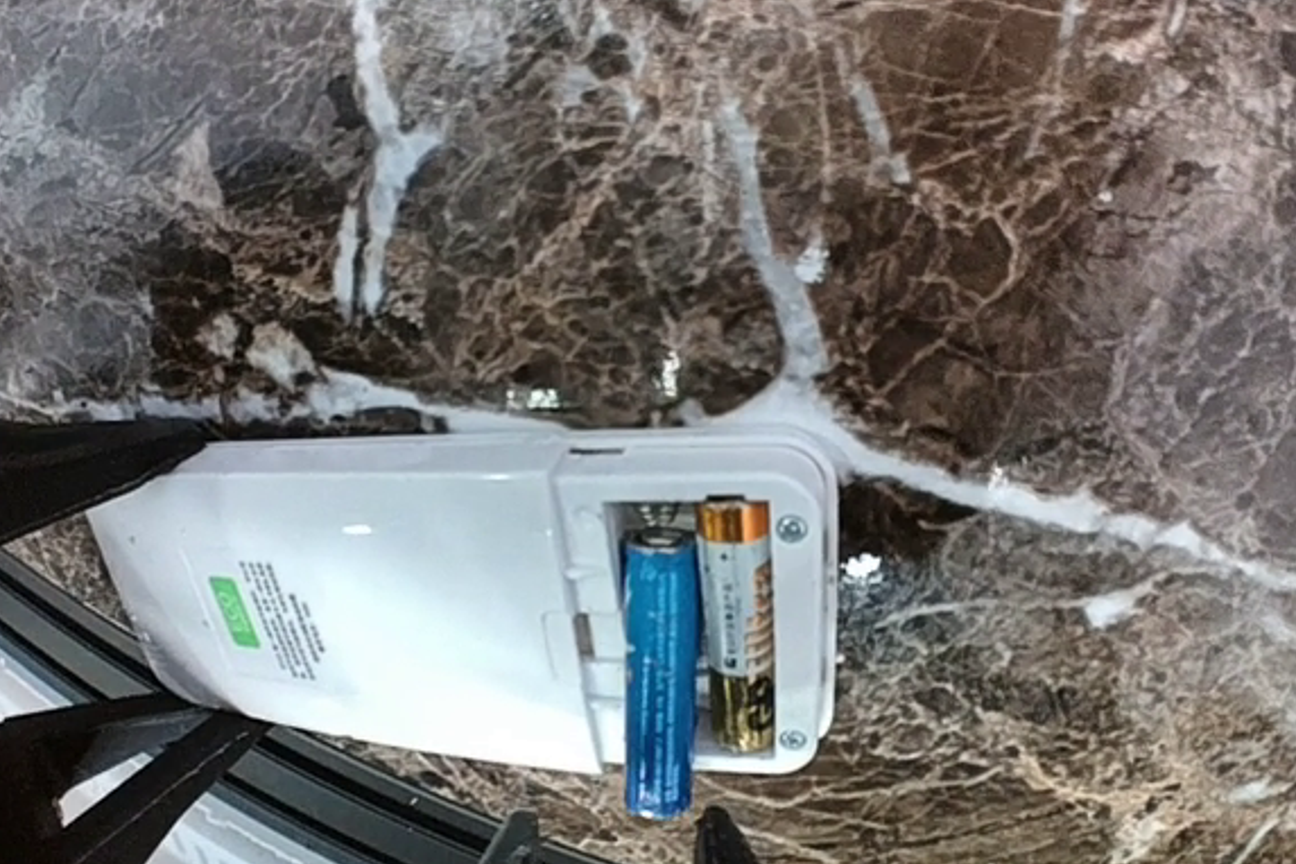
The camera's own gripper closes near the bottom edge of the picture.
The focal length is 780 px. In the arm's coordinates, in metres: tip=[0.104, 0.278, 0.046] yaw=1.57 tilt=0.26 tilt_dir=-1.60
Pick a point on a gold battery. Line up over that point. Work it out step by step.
Gold battery: pixel (733, 530)
Spot straight below the gripper: (640, 772)
Error right in the image ≈ 0.009 m
Error up in the image ≈ 0.036 m
Image right, in the arm's axes = (cos(yaw), sin(yaw)) = (cos(1.57), sin(1.57)) = (0.001, 1.000)
Image up, in the arm's axes = (-sin(yaw), cos(yaw)) = (-1.000, 0.001)
Move = error right × image right + error up × image up = 0.009 × (0.001, 1.000) + 0.036 × (-1.000, 0.001) = (-0.036, 0.009) m
New position = tip + move = (0.104, 0.278) + (-0.036, 0.009) = (0.068, 0.287) m
Distance to move = √((-0.036)² + 0.009²) = 0.037 m
Lined up already (within 0.02 m)? 0.037 ≥ 0.02, so no
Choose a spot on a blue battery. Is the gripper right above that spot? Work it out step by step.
Blue battery: pixel (663, 586)
Spot straight below the gripper: (640, 772)
Error right in the image ≈ 0.001 m
Error up in the image ≈ 0.028 m
Image right, in the arm's axes = (cos(yaw), sin(yaw)) = (cos(1.57), sin(1.57)) = (0.001, 1.000)
Image up, in the arm's axes = (-sin(yaw), cos(yaw)) = (-1.000, 0.001)
Move = error right × image right + error up × image up = 0.001 × (0.001, 1.000) + 0.028 × (-1.000, 0.001) = (-0.028, 0.001) m
New position = tip + move = (0.104, 0.278) + (-0.028, 0.001) = (0.076, 0.279) m
Distance to move = √((-0.028)² + 0.001²) = 0.028 m
Lined up (within 0.02 m)? 0.028 ≥ 0.02, so no
